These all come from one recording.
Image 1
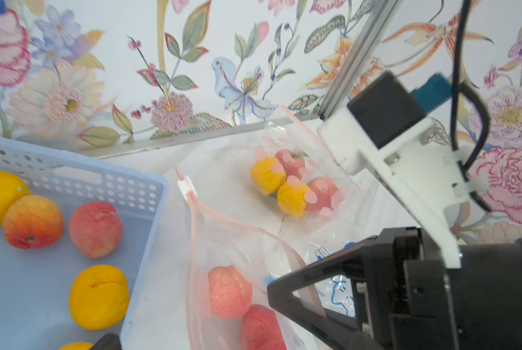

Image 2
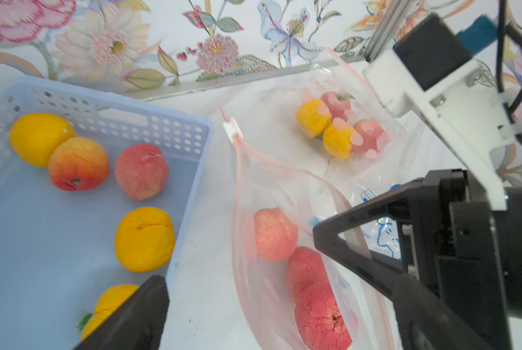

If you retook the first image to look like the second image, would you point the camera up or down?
down
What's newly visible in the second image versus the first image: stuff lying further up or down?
down
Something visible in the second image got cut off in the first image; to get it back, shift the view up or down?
down
